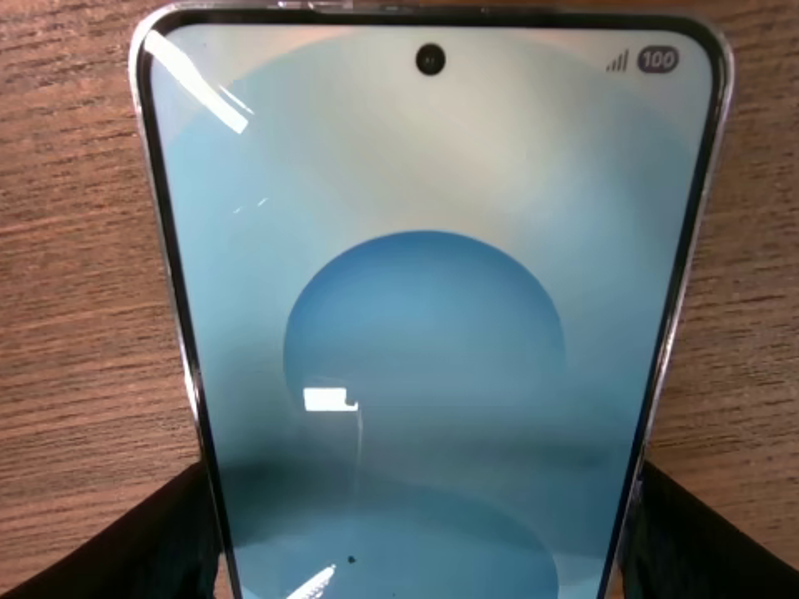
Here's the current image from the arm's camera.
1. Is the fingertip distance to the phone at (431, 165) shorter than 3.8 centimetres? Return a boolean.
False
